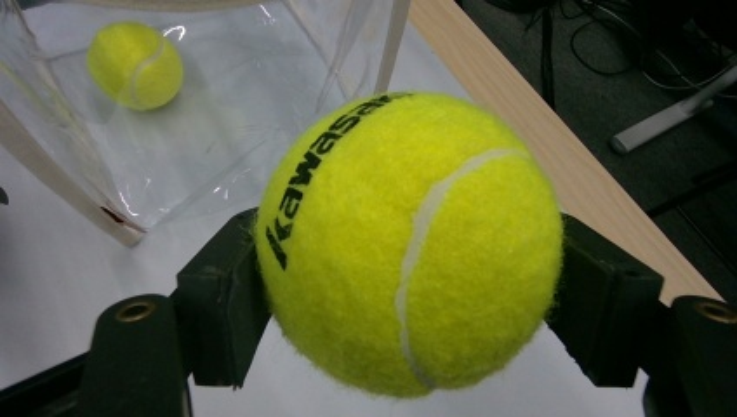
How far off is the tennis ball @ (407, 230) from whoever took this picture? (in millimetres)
Roughly 62 mm.
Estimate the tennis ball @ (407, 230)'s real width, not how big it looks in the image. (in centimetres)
Roughly 5.9 cm.
